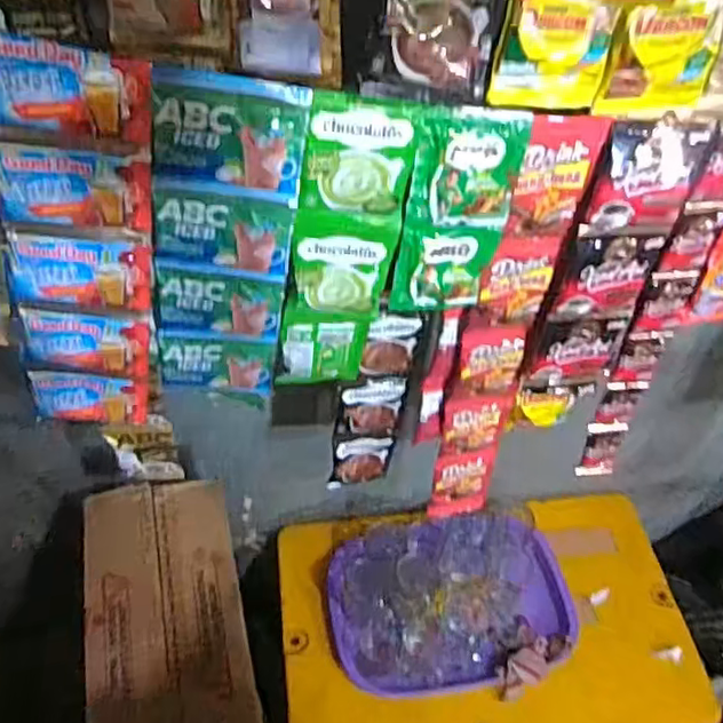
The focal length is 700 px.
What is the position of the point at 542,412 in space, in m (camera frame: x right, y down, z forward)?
(0.231, 0.065, 0.893)

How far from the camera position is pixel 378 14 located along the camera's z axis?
0.492 m

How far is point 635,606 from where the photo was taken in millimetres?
1259

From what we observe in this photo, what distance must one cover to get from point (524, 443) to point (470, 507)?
467 millimetres

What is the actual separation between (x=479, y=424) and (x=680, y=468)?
72.6cm

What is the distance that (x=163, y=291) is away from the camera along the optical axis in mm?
654

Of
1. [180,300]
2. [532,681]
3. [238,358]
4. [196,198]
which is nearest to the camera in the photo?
[196,198]

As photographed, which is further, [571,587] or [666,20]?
[571,587]

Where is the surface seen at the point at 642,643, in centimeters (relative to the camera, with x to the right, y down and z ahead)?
(47.9, 48.1, 119.9)

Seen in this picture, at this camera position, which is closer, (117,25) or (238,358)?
(117,25)

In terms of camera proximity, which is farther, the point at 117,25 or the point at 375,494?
the point at 375,494

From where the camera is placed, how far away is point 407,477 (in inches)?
51.65

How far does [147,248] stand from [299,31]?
0.232 meters

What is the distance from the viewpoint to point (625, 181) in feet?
2.019

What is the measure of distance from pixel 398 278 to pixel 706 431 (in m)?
0.931

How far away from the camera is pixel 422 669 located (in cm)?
115.2

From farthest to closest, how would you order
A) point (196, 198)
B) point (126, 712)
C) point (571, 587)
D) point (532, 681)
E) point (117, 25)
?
1. point (571, 587)
2. point (532, 681)
3. point (126, 712)
4. point (196, 198)
5. point (117, 25)

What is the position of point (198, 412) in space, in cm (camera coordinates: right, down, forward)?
(-24.5, 7.7, 105.7)

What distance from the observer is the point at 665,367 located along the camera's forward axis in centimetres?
119.6

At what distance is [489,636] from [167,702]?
0.576 meters

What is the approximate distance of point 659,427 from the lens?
1.311 m

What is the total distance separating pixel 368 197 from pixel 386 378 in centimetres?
30.1

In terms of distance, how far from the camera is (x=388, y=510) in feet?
4.362
